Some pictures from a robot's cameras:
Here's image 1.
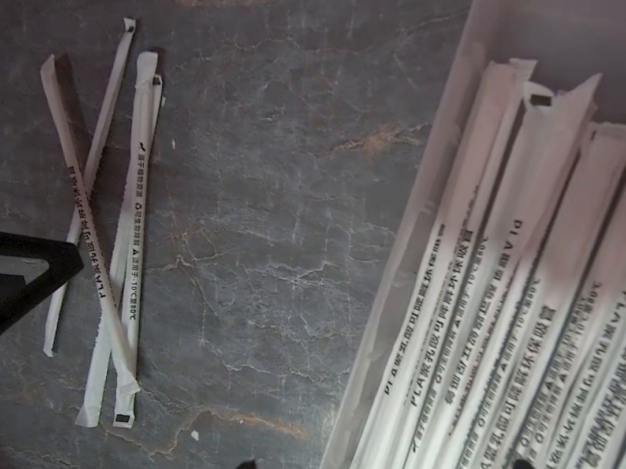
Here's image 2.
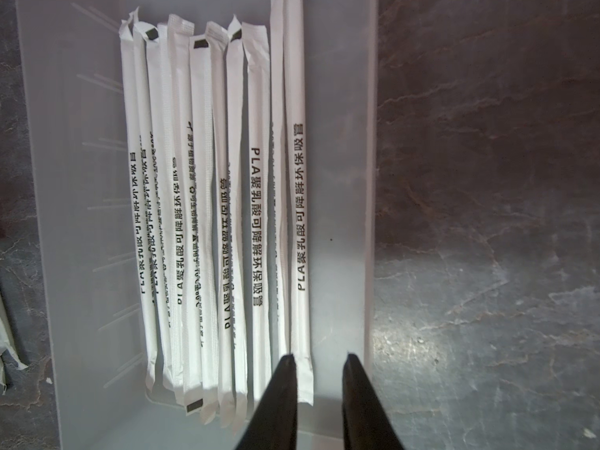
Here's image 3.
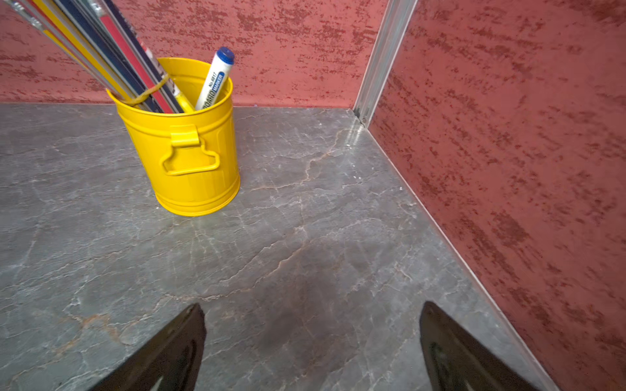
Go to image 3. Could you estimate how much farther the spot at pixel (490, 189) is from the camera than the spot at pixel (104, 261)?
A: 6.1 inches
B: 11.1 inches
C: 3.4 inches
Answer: C
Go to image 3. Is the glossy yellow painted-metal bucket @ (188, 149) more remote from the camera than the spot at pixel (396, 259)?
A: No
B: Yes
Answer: A
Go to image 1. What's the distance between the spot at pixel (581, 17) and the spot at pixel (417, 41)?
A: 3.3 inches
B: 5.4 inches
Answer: A
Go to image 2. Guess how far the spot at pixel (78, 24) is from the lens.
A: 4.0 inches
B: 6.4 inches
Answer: B
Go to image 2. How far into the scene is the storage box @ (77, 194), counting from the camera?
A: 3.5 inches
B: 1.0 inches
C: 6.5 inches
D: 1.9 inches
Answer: C
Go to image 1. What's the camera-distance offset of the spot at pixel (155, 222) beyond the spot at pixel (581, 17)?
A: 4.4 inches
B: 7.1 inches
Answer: A
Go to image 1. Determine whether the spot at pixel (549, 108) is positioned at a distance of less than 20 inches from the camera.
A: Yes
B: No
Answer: A
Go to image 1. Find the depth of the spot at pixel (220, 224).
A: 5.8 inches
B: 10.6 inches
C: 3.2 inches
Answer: B
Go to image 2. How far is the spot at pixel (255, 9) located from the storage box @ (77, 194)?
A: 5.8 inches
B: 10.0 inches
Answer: A
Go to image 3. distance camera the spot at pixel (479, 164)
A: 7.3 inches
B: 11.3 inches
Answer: B
